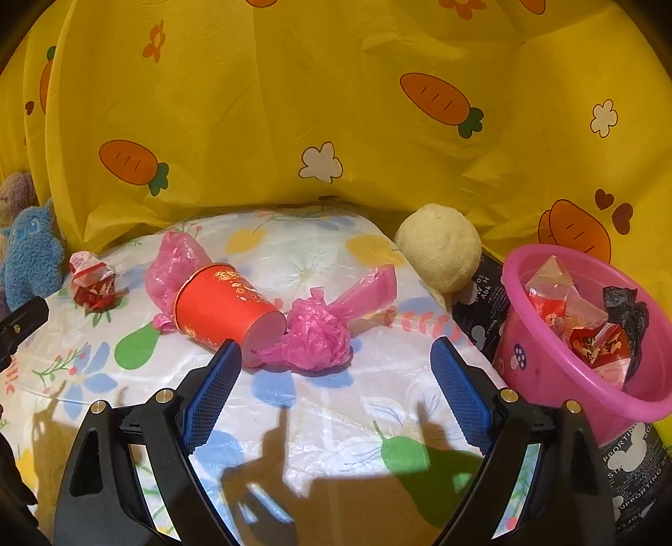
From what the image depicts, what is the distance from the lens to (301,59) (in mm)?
249

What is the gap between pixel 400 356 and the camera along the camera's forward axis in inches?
8.02

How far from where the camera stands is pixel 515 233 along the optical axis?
41.1 centimetres

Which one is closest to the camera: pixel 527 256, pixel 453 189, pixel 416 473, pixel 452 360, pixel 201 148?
pixel 452 360

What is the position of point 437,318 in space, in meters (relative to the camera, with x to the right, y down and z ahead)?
(0.101, 0.042, 0.235)

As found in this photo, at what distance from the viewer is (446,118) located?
1.212 feet

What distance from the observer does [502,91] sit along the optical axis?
30.9 cm

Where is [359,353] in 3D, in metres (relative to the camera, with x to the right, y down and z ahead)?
(0.021, 0.065, 0.208)

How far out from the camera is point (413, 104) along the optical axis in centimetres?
36.1

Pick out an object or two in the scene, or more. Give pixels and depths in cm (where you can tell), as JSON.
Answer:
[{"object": "pink bucket", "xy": [588, 335]}, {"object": "red paper cup", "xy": [223, 311], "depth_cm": 18.2}, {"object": "cream ball", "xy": [438, 247], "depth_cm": 34.0}]

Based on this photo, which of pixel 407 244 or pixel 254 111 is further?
pixel 407 244

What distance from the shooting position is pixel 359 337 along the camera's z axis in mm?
223

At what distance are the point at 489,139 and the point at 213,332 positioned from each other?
533 millimetres

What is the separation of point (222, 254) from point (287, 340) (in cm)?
22.1

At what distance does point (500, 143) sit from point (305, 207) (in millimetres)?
395

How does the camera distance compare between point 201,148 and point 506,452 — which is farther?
point 201,148

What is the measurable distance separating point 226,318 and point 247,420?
76 millimetres

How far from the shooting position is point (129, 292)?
0.28 m
